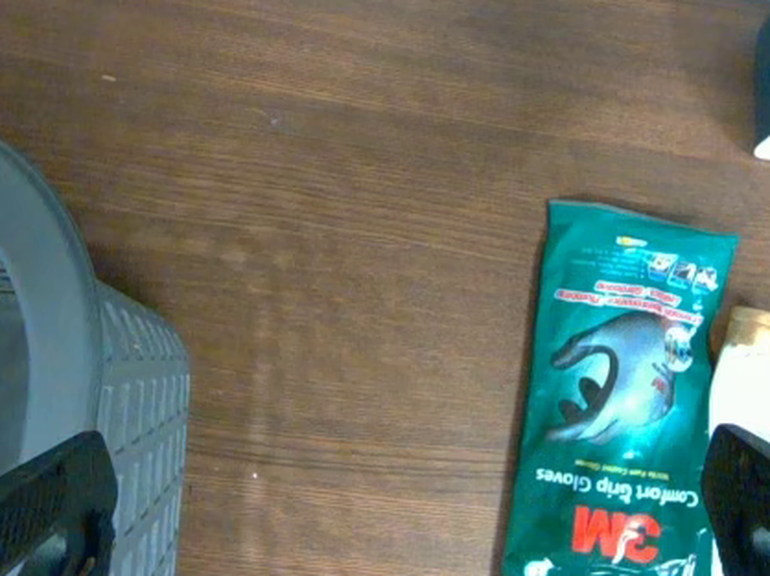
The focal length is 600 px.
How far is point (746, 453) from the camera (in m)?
0.085
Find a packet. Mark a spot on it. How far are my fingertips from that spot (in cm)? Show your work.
Where the fingertips would meet: at (406, 463), depth ≈ 9.5 cm
Packet: at (608, 523), depth ≈ 40.4 cm
Forward = object depth − fingertip depth = 40.4 − 9.5 = 30.9 cm
Right of the fingertips ≈ 13.4 cm
Down from the fingertips ≈ 15.1 cm
Distance = √(forward² + right² + down²) = √(30.9² + 13.4² + 15.1²) = 36.9 cm
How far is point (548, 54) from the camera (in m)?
0.481
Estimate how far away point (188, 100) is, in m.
0.451
